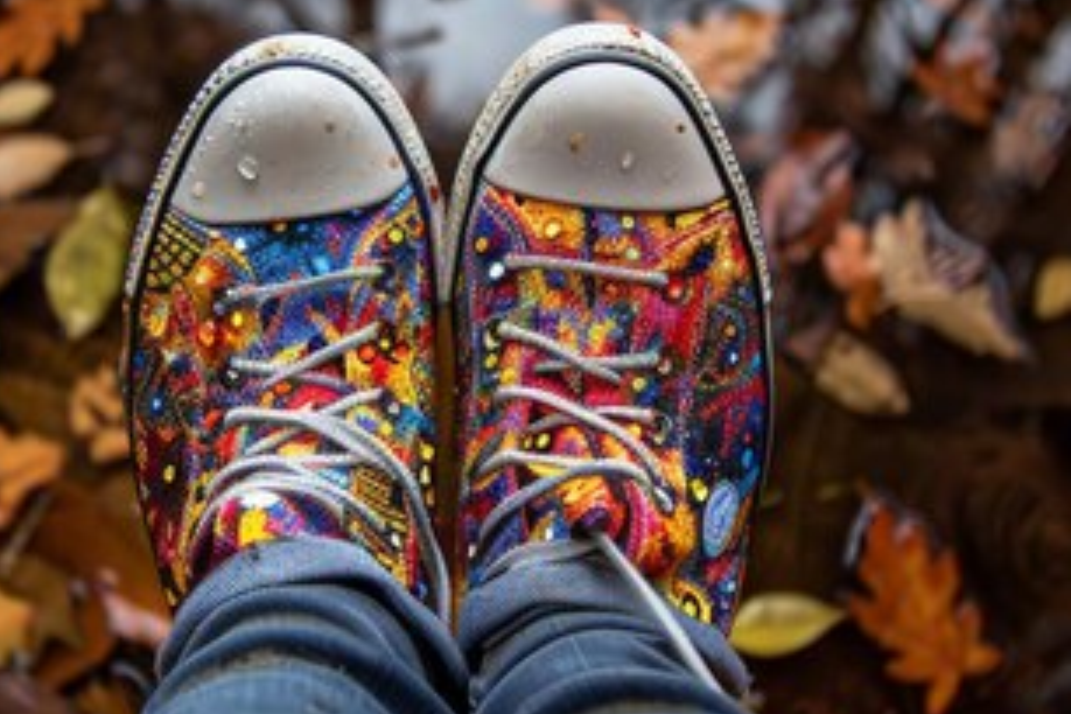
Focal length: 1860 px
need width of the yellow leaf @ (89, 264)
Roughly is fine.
26 millimetres

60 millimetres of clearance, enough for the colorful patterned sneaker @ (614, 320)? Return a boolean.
false

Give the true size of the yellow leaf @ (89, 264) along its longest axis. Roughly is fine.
55 millimetres

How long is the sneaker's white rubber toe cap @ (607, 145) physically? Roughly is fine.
72 millimetres

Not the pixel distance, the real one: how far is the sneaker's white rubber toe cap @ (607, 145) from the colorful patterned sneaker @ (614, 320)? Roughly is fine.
61 millimetres

